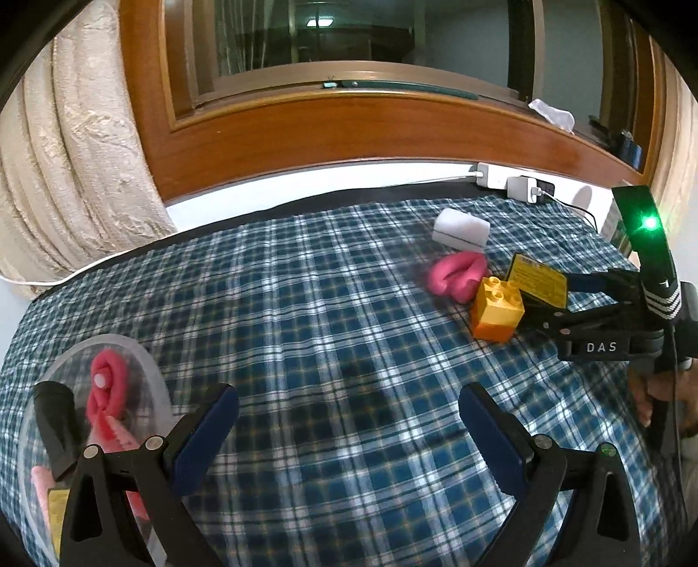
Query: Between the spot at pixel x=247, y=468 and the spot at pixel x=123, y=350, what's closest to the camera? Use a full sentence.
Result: Out of the spot at pixel x=247, y=468 and the spot at pixel x=123, y=350, closest to the camera is the spot at pixel x=247, y=468.
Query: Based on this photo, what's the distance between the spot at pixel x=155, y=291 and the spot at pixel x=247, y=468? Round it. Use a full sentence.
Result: Measured in 3D, the distance from the spot at pixel x=155, y=291 to the spot at pixel x=247, y=468 is 23 cm.
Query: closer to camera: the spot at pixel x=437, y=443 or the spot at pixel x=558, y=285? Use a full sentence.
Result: Comparing the spot at pixel x=437, y=443 with the spot at pixel x=558, y=285, the nearer to the camera is the spot at pixel x=437, y=443.
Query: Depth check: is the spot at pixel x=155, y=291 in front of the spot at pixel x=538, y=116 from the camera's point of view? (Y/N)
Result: Y
